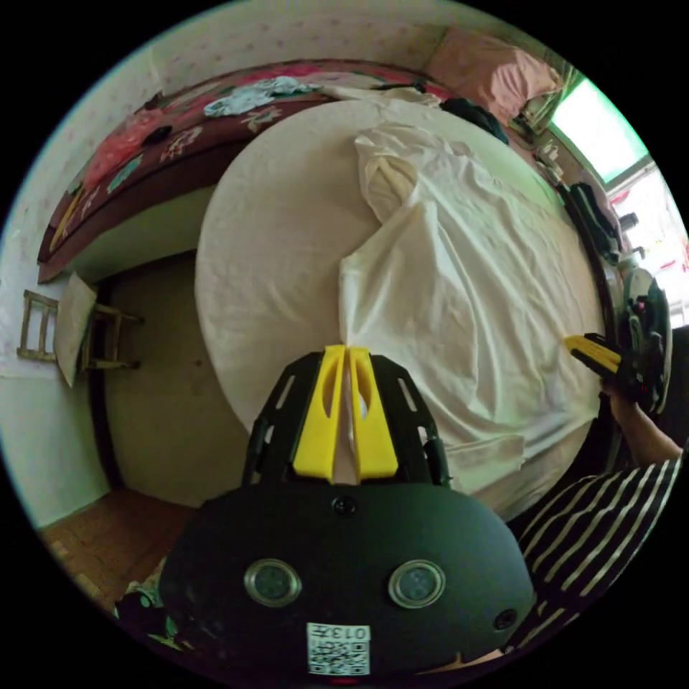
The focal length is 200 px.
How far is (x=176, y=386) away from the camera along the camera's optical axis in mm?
937

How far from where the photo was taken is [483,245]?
0.255 m

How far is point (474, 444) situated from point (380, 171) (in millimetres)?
422

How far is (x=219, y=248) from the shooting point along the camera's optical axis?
0.678ft

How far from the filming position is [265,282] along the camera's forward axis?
0.690ft

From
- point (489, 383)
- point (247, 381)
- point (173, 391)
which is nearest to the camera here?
point (247, 381)

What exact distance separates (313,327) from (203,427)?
1.180m

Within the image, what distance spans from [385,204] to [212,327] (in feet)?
0.890

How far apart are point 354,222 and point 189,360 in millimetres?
1205

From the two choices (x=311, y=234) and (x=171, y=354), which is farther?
(x=171, y=354)

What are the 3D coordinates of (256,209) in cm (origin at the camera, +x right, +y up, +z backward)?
(-12.3, 19.0, -21.7)

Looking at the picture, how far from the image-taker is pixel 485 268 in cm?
25.0

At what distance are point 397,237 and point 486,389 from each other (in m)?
0.239

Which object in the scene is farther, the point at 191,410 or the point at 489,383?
the point at 191,410

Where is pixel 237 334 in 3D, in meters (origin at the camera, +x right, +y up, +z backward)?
(-0.121, 0.018, -0.202)

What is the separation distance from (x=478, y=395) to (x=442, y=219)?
26.5 centimetres

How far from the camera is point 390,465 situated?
62 mm

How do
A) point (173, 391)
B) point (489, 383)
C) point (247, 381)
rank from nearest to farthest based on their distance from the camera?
1. point (247, 381)
2. point (489, 383)
3. point (173, 391)

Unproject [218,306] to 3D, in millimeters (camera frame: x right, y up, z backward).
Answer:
(-149, 51, -202)

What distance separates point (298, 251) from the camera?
0.217 metres

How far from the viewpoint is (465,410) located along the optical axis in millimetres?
229

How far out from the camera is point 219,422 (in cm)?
95.9

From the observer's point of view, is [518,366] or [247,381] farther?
[518,366]
